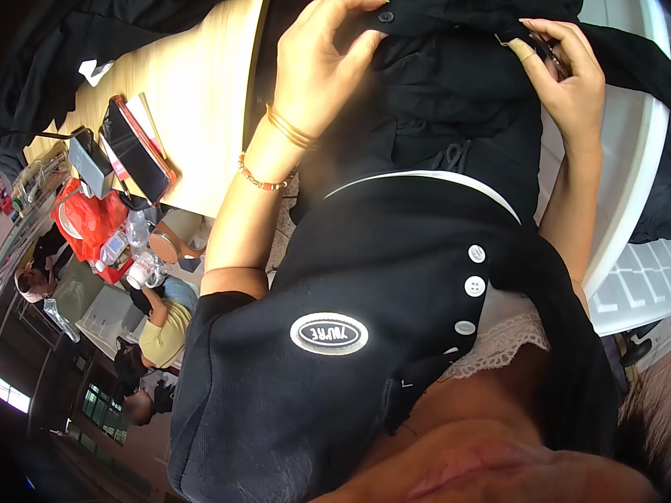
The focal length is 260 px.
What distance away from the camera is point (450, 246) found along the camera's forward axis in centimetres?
15.5

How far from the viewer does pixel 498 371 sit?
13.2 centimetres

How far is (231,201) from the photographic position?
0.247 metres

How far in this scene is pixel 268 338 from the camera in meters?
0.133

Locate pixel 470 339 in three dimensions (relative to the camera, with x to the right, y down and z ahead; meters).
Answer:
(0.076, 0.050, 0.125)

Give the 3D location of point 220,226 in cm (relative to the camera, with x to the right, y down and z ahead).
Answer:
(-12.3, -2.7, 25.6)

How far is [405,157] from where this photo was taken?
25.1 cm

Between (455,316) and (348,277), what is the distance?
0.068 meters

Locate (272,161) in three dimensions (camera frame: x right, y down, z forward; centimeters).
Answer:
(-5.5, -7.7, 20.8)

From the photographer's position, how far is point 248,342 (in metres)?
0.131

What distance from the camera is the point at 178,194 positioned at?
30.9cm

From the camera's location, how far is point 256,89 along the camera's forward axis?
0.726ft

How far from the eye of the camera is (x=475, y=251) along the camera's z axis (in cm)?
15.2
